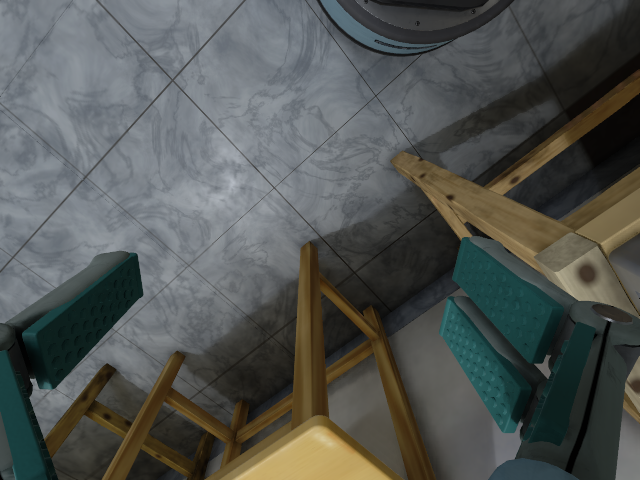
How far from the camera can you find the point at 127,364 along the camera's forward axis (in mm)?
1259

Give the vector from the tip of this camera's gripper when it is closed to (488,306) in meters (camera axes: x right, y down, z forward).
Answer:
(0.062, 0.006, -0.023)

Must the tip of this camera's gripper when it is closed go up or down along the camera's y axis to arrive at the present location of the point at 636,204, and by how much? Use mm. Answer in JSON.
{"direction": "up", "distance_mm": 49}

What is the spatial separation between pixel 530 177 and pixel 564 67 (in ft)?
1.020

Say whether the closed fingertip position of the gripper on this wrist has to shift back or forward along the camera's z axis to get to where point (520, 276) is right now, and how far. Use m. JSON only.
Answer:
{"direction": "back", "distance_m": 0.035}

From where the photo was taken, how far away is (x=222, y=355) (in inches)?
49.54

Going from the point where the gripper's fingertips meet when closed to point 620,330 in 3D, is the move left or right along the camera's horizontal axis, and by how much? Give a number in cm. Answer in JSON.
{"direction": "right", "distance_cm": 7.4}

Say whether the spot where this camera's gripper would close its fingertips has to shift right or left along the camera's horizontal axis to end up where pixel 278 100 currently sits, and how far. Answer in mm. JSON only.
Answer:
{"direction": "left", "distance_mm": 110}

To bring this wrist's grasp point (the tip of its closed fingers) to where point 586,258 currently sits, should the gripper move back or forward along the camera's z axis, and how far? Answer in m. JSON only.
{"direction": "forward", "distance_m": 0.178}

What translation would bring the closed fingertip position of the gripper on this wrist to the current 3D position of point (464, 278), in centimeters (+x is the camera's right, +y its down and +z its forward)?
(6.2, -0.2, -0.8)

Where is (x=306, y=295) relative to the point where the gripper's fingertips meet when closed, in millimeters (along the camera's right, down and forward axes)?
(-24, 117, 656)

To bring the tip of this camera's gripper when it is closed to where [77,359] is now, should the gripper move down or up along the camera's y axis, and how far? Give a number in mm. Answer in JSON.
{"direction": "down", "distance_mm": 18}

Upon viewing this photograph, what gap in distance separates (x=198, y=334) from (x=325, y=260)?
555 millimetres

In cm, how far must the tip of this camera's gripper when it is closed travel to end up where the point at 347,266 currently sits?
101.4

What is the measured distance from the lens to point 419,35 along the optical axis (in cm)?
67.3

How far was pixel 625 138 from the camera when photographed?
1.005 metres

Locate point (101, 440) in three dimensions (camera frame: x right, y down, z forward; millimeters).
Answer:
(-934, 857, 1404)

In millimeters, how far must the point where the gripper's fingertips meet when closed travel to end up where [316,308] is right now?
635

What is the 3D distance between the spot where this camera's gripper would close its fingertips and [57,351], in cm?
7.5

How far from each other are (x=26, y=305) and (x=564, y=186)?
73.12 inches
